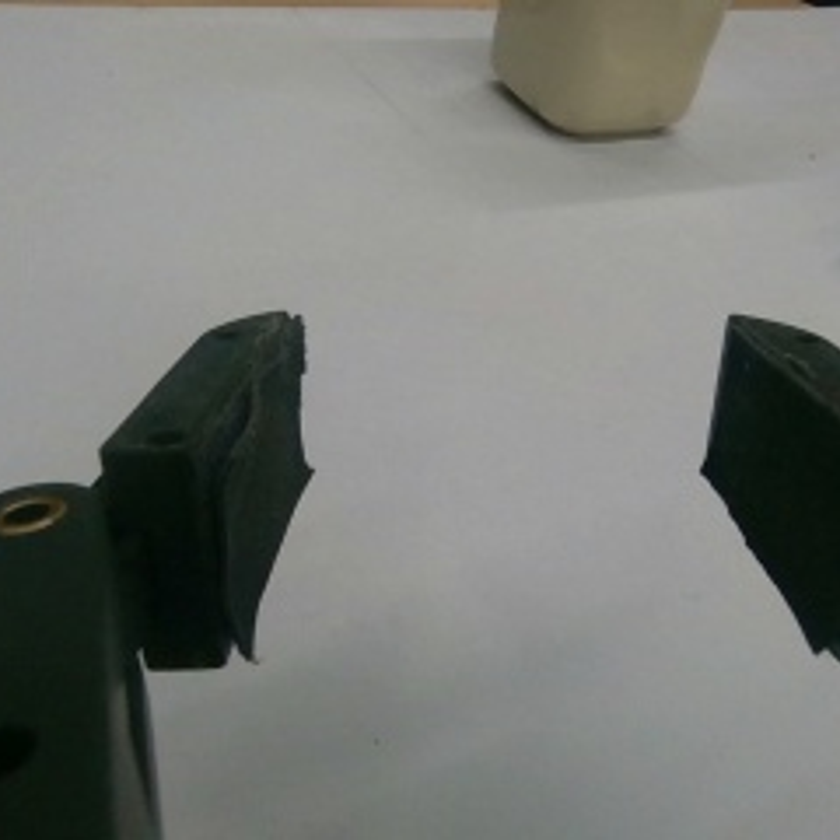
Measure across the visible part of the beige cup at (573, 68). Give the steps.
True size ≈ 9.4 cm
Edge pixels: (495, 68), (701, 68)
Size in pixels = 701 - 495 = 206 px
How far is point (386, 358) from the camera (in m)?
0.213
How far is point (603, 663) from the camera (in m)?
0.156
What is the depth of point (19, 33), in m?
0.331
